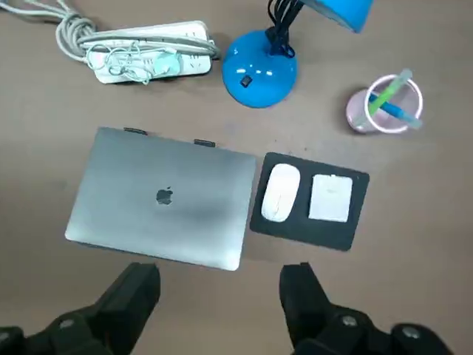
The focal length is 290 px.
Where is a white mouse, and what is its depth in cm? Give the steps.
Location: (284, 177)
Edge pixels: (273, 220), (288, 164)
Span in pixels = √((288 − 273)² + (220 − 164)²) = 58 px
Real span ≈ 11.2 cm
Depth = focal length × real span ÷ span in pixels = 290 × 11.2 ÷ 58 = 56.0 cm
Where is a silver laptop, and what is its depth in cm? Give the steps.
Location: (157, 196)
Edge pixels: (81, 182), (246, 213)
Span in pixels = √((246 − 81)² + (213 − 182)²) = 168 px
Real span ≈ 30.1 cm
Depth = focal length × real span ÷ span in pixels = 290 × 30.1 ÷ 168 = 52.0 cm
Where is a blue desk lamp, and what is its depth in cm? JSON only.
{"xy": [260, 63], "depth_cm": 52.2}
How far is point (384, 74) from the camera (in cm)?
53.0
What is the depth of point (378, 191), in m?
0.556
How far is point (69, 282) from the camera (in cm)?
60.6
